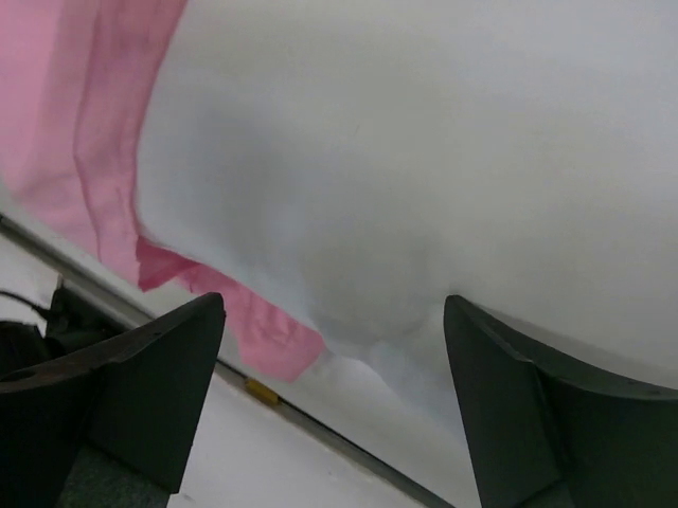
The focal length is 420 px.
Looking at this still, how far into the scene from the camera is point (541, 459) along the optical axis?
0.08 metres

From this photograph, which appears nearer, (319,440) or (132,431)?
(132,431)

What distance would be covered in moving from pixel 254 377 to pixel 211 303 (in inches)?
10.99

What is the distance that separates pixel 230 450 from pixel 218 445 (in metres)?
0.01

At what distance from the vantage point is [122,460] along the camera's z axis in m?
0.09

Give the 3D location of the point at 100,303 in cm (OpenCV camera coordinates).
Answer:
(-27.4, 6.1, 46.7)

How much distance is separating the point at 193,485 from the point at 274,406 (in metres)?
0.14

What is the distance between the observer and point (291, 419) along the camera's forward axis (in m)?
0.39

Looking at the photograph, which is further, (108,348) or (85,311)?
(85,311)

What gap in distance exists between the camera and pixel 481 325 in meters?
0.11

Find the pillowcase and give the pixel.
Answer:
(95, 127)

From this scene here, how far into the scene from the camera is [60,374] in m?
0.08

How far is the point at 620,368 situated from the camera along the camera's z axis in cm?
13.1

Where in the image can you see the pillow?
(424,138)

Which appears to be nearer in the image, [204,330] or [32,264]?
[204,330]

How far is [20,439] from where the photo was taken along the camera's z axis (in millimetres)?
60

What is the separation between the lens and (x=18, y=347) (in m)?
0.36

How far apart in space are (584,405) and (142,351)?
0.287 ft

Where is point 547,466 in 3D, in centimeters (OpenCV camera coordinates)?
(3.6, 3.9, 7.4)
